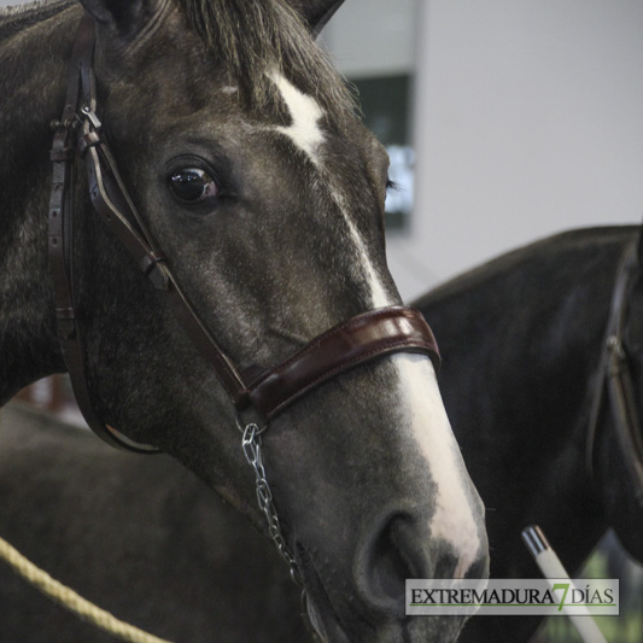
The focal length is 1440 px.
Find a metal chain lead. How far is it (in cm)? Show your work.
Position in the image: (266, 495)
Endpoints: (245, 426), (298, 584)
Size in pixels = √((298 − 245)² + (584 − 426)²) = 167 px
Physical size ≈ 15.0 cm
Distance from the camera = focal length × physical size / size in pixels = 1440 × 15.0 / 167 = 129.3 cm
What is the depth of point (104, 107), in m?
1.361
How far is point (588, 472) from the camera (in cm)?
188.2
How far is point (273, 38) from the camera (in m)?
1.361
